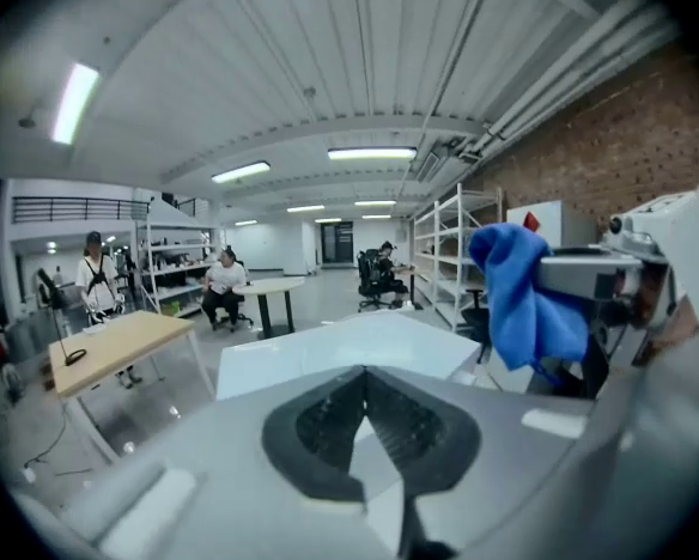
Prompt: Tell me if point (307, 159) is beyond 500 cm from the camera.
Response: no

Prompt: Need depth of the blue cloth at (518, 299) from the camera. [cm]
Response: about 10.1 cm

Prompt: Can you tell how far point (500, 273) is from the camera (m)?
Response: about 0.111 m

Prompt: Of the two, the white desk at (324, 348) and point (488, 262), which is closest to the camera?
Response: point (488, 262)

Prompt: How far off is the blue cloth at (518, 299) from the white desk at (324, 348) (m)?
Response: about 0.317 m

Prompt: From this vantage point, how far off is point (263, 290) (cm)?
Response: about 201.9 cm

